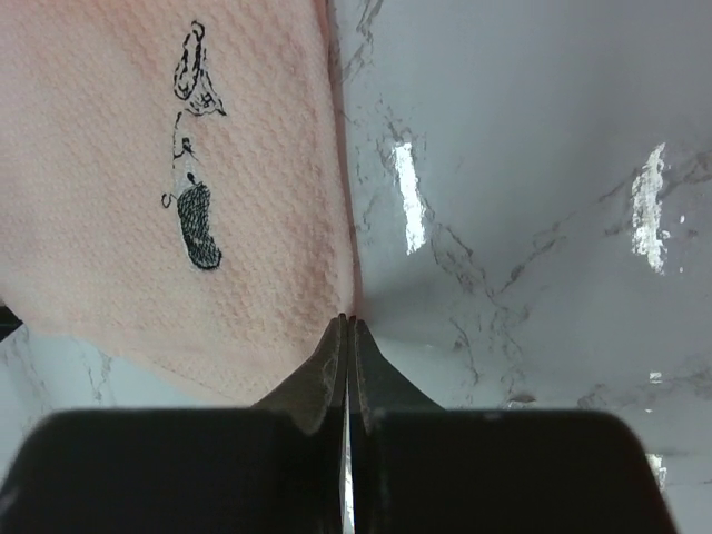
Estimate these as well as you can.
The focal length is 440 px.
camera to the towel at <145, 167> longer than camera to the point at <685, 320>?
yes

I'd like the distance from the camera to the point at <624, 267>. (in millimetres) Reply in plain English.
About 111 mm.

Is the camera closer to the point at <483, 225> than to the point at <126, 314>?
yes

how much farther is the point at <60, 155> compared to the point at <175, 434>
(in millimetres) Reply in plain English.
153 mm, approximately.

